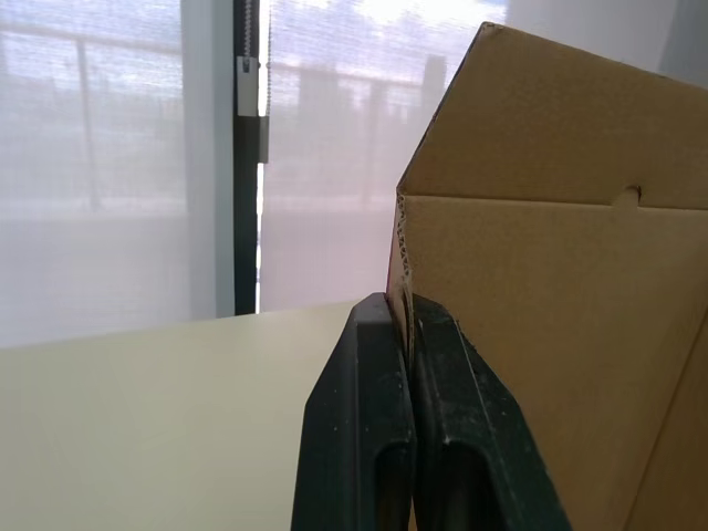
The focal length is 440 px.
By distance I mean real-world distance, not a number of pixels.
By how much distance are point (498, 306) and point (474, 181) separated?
1.68 inches

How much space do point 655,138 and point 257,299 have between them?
74.1 cm

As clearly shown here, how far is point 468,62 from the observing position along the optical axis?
0.273ft

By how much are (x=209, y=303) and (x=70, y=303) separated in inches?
8.00

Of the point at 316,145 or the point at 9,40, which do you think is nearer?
the point at 9,40

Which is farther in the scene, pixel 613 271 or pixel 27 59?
pixel 27 59

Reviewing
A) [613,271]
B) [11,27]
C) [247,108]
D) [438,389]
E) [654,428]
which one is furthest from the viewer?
[247,108]

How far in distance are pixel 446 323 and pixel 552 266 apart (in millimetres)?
69

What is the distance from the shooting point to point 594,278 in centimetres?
14.0

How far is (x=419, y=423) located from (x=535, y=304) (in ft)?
0.277

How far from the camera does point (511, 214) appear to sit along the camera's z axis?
0.373 feet

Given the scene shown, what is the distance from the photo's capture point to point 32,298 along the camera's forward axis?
2.031 feet

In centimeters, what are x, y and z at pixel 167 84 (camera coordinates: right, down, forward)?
(-26.4, -25.3, 60.2)

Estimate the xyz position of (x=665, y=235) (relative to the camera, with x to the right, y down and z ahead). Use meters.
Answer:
(0.105, -0.010, 0.146)

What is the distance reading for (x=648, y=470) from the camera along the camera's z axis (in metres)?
0.229

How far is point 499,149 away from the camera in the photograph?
0.099 m

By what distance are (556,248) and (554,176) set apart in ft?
0.080

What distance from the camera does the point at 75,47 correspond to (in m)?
0.541

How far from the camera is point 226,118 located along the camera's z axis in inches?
25.84

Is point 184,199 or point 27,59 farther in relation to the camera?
point 184,199

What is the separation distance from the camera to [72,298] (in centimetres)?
64.4

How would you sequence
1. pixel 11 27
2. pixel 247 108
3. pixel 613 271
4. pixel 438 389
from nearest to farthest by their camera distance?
pixel 438 389, pixel 613 271, pixel 11 27, pixel 247 108

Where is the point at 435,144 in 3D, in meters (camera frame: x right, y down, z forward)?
(0.017, -0.026, 0.093)
